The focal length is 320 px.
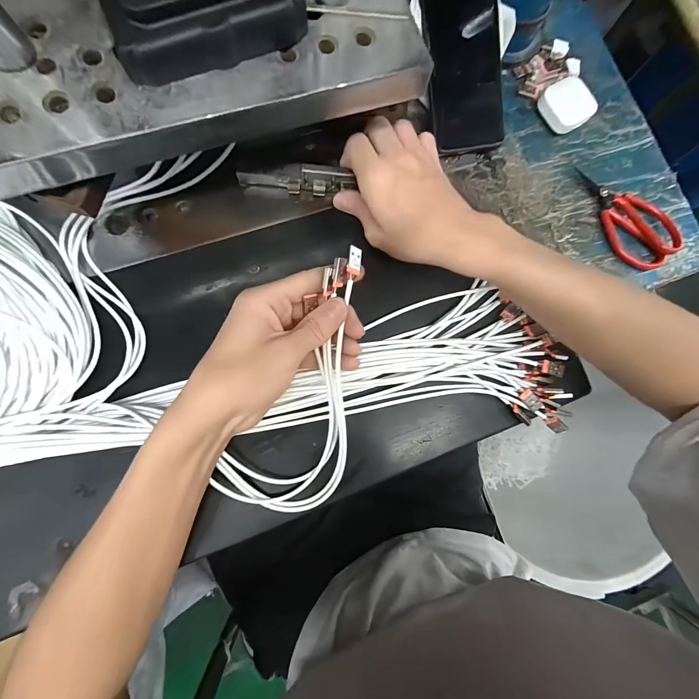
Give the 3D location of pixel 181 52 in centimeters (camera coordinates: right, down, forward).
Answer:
(-9.3, -16.4, 18.0)

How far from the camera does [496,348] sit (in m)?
0.296

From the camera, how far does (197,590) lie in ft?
2.807

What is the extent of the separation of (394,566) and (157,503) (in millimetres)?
323

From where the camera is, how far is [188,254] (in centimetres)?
29.8

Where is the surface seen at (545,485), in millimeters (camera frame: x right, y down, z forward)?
(573, 397, 948)

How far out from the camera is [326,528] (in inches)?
19.96

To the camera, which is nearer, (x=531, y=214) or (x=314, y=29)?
(x=314, y=29)

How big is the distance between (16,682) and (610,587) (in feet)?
2.739

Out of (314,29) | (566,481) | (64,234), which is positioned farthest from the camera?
(566,481)

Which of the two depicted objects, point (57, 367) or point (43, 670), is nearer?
point (43, 670)

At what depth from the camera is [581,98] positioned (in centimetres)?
33.6

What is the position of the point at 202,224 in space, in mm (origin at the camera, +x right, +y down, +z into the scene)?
(-138, -117, 305)

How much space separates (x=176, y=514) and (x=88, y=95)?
0.845 feet

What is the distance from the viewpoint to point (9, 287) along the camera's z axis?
241 millimetres

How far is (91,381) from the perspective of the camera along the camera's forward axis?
255 millimetres

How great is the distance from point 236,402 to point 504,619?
346 mm

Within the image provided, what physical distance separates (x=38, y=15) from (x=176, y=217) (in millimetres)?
137

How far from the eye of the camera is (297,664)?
1.277 ft

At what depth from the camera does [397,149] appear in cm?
26.9

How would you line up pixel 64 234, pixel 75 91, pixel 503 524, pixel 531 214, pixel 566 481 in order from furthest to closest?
pixel 503 524 > pixel 566 481 > pixel 531 214 > pixel 64 234 > pixel 75 91

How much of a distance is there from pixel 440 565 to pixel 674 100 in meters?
1.419

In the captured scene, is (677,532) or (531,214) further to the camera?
(531,214)
